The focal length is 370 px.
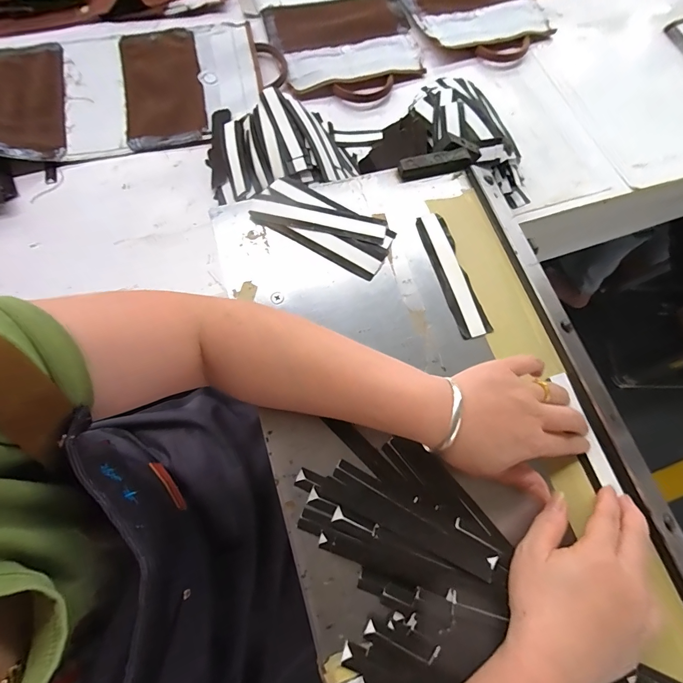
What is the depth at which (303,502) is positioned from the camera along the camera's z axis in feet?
0.987

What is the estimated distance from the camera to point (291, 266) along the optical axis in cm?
37.2

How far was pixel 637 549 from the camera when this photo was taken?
26.7cm

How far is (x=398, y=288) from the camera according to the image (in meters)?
0.366

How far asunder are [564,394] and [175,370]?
306 mm

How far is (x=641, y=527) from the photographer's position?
28.2cm

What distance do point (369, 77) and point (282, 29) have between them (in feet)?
0.617

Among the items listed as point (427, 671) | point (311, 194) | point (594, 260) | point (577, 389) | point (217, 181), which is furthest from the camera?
point (594, 260)

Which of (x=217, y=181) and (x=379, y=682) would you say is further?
(x=217, y=181)

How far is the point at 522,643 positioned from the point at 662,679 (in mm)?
142

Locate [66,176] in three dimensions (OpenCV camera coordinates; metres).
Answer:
(-0.392, -0.235, 0.524)

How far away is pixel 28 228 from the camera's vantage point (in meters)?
0.493

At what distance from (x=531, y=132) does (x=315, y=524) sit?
0.659 m

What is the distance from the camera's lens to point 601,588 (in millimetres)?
242

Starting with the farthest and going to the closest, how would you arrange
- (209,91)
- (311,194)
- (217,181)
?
(209,91) > (217,181) > (311,194)

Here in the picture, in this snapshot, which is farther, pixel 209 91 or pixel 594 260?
pixel 594 260

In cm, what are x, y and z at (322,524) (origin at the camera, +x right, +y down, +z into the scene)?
(-1.6, 14.6, 29.5)

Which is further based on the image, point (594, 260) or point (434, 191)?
point (594, 260)

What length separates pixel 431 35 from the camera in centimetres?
63.7

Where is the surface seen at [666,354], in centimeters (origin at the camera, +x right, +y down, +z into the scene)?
(96.5, 3.8, 109.4)

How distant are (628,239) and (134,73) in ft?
4.097

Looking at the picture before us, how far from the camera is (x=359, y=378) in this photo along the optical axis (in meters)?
0.267

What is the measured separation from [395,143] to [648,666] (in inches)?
23.75
